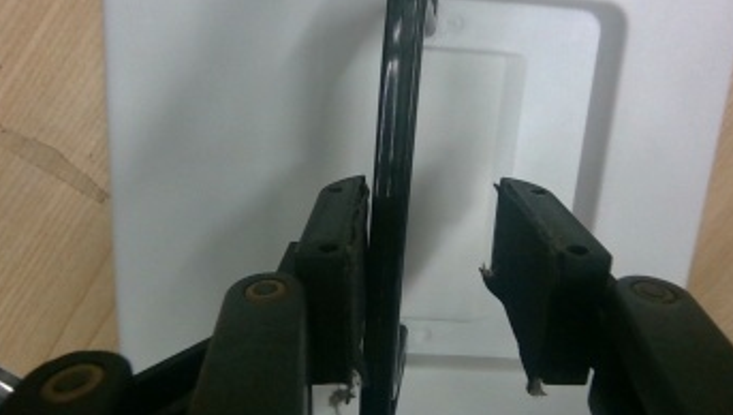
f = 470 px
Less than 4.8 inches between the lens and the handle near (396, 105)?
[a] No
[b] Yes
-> [b]
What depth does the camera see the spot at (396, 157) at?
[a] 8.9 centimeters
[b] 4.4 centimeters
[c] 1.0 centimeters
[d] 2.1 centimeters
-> [a]
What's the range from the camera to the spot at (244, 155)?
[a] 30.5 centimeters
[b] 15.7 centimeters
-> [b]
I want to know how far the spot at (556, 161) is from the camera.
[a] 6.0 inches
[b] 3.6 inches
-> [a]
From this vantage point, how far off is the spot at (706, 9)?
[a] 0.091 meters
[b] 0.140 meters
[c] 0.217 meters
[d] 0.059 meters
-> [b]
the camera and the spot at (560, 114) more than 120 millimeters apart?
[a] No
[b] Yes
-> [b]
